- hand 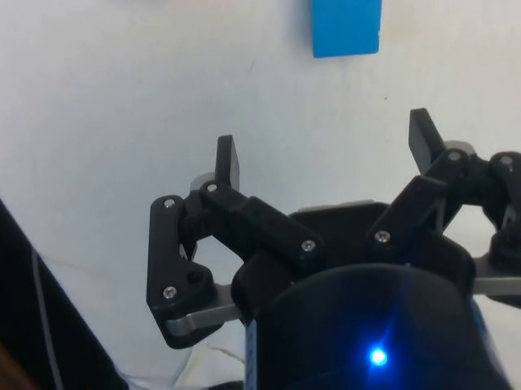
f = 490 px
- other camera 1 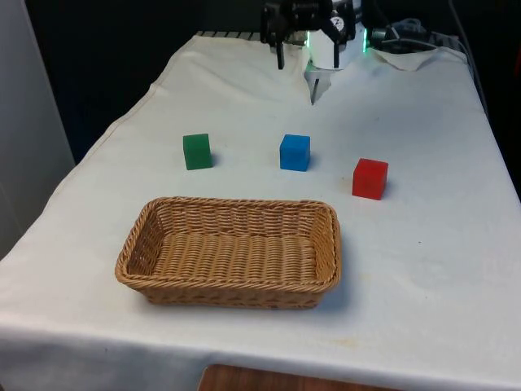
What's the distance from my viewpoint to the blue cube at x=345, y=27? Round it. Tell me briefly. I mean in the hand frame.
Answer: Somewhere near 36 cm.
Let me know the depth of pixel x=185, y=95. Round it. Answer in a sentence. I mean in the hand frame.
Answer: It's roughly 46 cm from the lens.
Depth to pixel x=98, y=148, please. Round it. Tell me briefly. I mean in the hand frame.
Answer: 50 cm, roughly.
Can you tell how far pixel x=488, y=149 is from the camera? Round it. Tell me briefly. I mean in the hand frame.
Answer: 48 cm from the camera.
